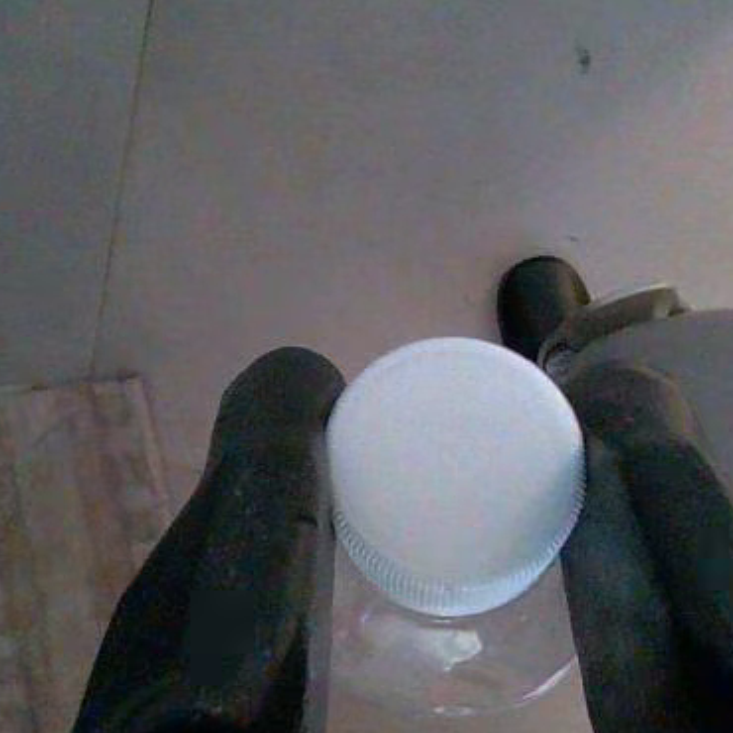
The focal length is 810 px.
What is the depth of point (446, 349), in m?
0.091
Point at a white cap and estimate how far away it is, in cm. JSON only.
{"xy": [452, 438], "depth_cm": 8.6}
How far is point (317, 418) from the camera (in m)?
0.089
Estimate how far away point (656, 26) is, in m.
0.572
